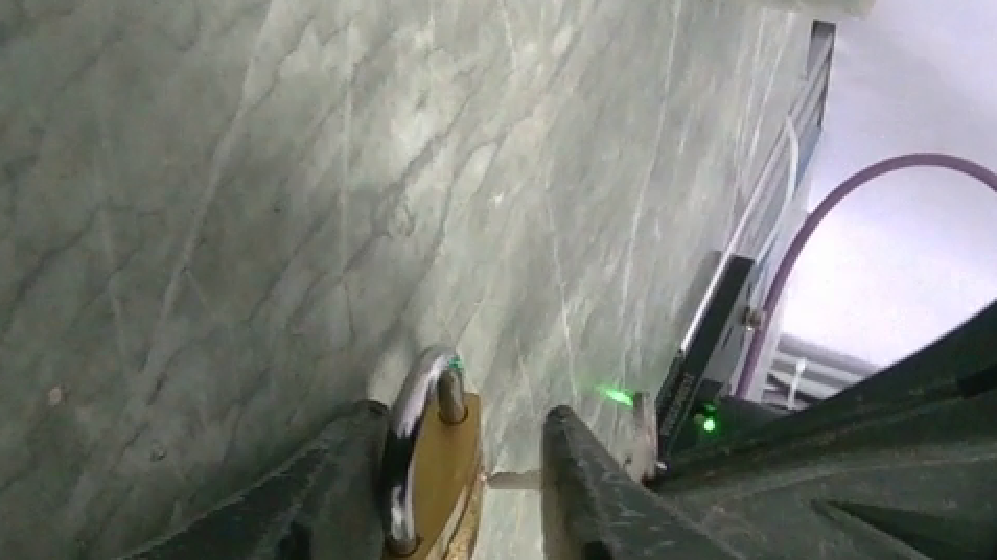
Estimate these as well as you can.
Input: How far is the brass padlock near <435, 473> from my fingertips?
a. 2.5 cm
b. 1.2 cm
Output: b
